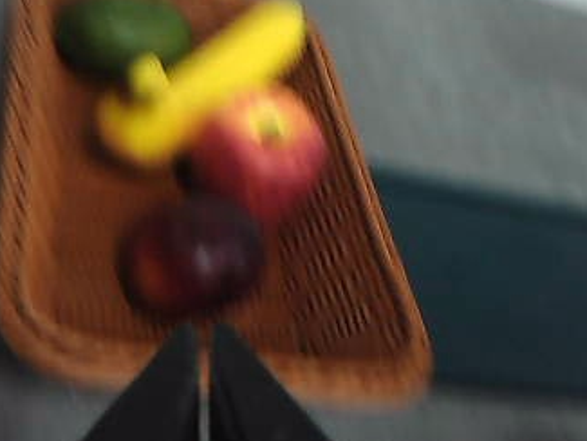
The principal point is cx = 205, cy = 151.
<question>Locate the red apple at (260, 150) relative to the gripper fingertips. Express the answer as x, y, z in cm on the camera axes x right, y up, z backward.</question>
<answer>(2.7, 3.0, -28.6)</answer>
<question>Tell me the x, y and z of the green avocado as seen from the camera, in cm, with x right, y up, z backward.</question>
<answer>(-5.2, 7.3, -46.6)</answer>
